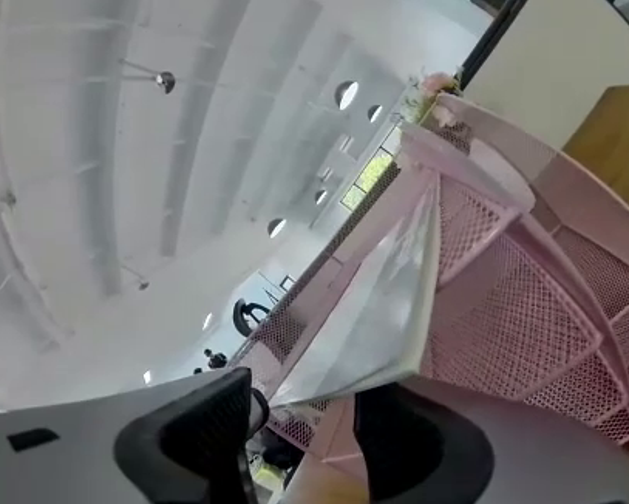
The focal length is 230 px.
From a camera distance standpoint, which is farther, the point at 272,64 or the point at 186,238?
the point at 186,238

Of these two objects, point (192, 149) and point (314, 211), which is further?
point (314, 211)

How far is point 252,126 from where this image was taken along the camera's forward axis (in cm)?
380.5

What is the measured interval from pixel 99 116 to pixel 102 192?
3.240 feet

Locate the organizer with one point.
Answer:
(581, 311)

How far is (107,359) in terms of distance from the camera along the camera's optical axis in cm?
311.7

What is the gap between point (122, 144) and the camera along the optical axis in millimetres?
2122

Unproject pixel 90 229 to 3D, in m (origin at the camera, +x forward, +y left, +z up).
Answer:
(2.333, 2.965, 0.306)

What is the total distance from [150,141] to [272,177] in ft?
10.083

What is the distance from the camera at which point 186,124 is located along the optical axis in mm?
2786

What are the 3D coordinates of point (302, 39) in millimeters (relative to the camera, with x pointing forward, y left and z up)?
(3103, 155, 3547)

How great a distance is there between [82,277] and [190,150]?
256.9 centimetres

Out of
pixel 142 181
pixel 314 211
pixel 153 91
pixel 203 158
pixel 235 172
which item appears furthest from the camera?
pixel 314 211

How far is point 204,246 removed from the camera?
197.32 inches

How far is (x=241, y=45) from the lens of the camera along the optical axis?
2.509 metres

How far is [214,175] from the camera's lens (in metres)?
3.930

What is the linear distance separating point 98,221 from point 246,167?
2.868 meters

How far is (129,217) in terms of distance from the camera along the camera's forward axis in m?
2.853
